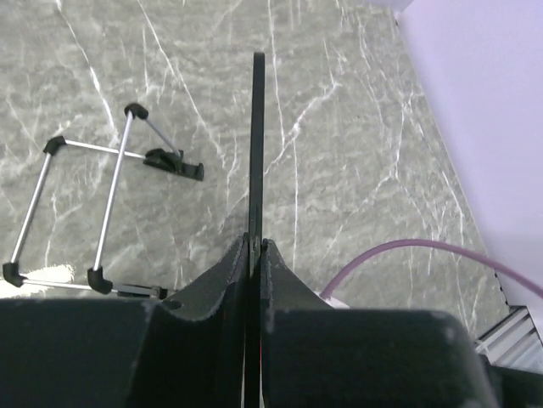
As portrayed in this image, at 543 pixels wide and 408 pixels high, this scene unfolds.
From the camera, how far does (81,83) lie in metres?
0.39

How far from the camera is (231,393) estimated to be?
76 mm

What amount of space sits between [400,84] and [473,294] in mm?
440

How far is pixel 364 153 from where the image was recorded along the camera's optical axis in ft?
1.91

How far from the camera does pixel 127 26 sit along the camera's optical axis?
0.44 metres

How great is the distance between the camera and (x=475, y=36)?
0.66 meters

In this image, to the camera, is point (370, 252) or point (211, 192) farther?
point (370, 252)

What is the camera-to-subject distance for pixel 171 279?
38.1cm

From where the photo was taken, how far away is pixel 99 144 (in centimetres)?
38.3

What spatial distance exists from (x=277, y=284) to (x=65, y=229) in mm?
334

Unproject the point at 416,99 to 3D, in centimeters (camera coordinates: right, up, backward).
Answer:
(31.0, 22.5, -70.0)

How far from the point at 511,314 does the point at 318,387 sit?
32.37 inches

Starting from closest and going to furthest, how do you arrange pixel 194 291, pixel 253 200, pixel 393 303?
pixel 194 291 < pixel 253 200 < pixel 393 303

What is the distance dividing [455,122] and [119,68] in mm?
678

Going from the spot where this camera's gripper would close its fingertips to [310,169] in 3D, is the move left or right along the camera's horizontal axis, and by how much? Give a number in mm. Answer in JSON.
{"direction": "right", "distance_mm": 69}

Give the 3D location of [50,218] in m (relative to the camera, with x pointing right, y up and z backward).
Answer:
(-0.228, -0.013, -0.341)

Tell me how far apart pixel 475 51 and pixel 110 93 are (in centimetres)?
69.0

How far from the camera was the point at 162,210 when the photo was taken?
39.7 cm

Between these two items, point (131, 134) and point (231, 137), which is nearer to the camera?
point (131, 134)

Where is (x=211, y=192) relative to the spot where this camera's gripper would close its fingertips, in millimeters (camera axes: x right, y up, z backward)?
(-70, 35, -282)

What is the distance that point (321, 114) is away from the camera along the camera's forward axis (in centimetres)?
56.0

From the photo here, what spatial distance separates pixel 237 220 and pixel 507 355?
0.59 meters

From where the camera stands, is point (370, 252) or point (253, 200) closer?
point (253, 200)

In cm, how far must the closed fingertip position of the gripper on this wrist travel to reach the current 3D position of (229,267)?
4.4

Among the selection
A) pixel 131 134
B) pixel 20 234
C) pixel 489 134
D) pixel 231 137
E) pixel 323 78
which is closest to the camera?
pixel 20 234

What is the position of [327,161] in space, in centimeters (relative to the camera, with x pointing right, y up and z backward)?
(9.2, 7.1, -53.7)

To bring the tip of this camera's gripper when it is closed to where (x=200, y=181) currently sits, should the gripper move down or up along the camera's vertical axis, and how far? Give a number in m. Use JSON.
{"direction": "up", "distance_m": 0.049}
